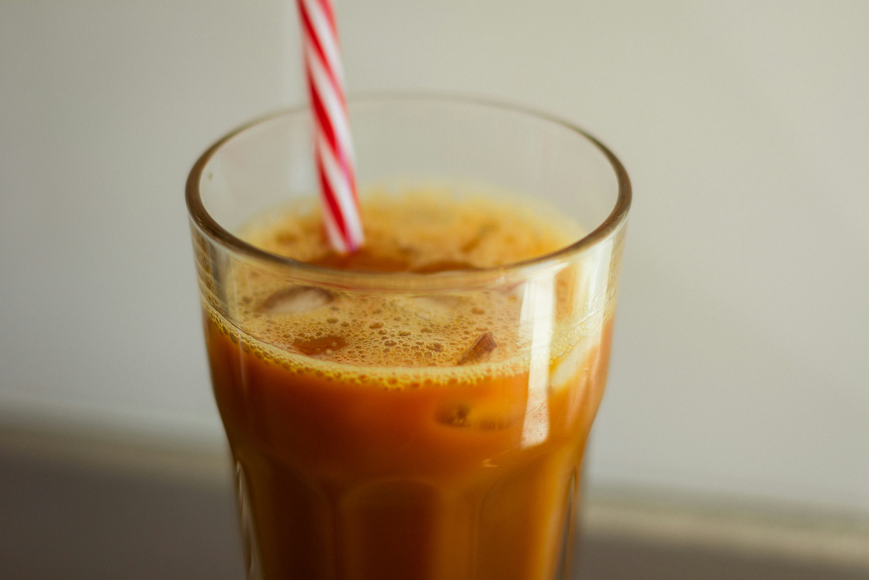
**Next: the surface at column 465, row 231 or the surface at column 498, row 357, which is closer to the camera?**
Between the surface at column 465, row 231 and the surface at column 498, row 357, the lens is nearest to the surface at column 498, row 357.

**Range to the surface at column 325, row 315?**
The picture puts the surface at column 325, row 315 at a depth of 25.1cm.

**I'd like the distance from the camera to the ice cube at column 294, row 300.**
The ice cube at column 294, row 300 lies at roughly 25.2cm from the camera.

